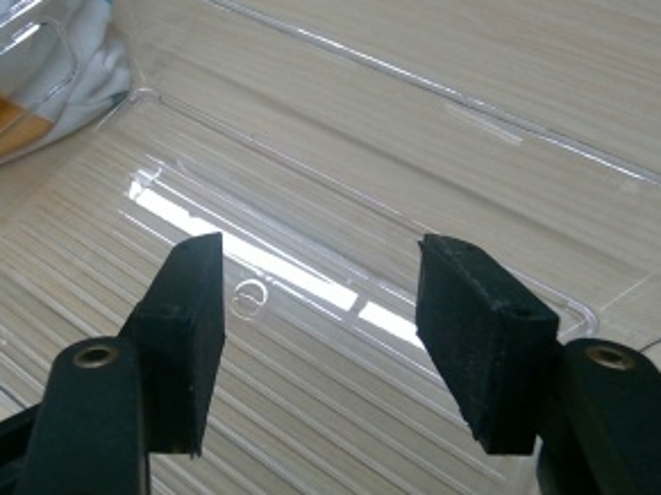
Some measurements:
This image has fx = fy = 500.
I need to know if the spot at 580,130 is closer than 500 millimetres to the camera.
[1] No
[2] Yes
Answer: [2]
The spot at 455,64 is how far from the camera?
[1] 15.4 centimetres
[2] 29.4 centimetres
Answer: [2]
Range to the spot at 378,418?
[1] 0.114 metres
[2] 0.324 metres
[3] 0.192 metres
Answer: [3]
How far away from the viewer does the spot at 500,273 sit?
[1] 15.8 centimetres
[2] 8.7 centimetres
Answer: [2]
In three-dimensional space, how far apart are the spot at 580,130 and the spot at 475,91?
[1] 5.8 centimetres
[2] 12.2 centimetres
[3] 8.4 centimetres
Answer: [1]
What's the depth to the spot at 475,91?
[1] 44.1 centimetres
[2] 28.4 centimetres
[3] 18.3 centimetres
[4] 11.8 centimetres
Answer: [2]
